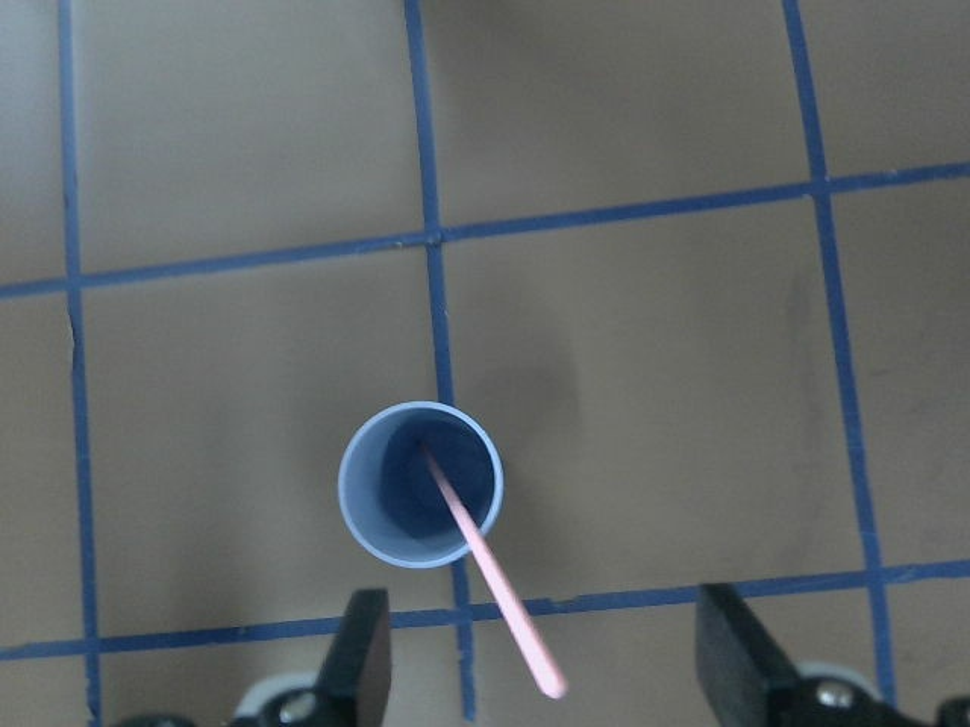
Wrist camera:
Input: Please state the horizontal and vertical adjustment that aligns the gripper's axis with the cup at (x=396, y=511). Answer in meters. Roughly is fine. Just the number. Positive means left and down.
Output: (+0.06, +0.05)
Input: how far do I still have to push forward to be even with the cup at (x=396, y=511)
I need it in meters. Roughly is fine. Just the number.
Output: 0.24
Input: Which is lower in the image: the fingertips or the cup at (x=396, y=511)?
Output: the fingertips
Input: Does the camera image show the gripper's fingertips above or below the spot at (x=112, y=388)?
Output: below
